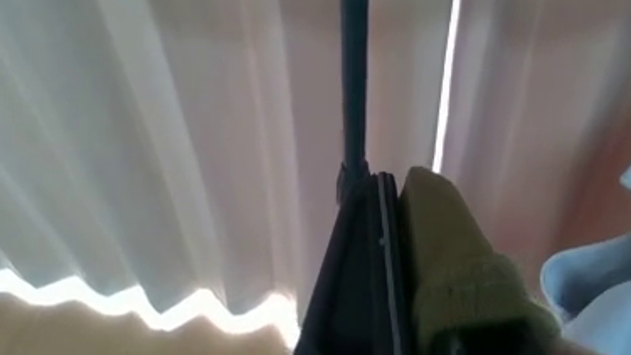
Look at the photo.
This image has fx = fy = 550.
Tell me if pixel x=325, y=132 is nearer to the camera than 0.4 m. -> No
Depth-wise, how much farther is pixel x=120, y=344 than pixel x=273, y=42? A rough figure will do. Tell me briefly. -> 0.51 m behind.
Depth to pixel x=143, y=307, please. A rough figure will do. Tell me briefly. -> Roughly 1.36 m from the viewpoint.
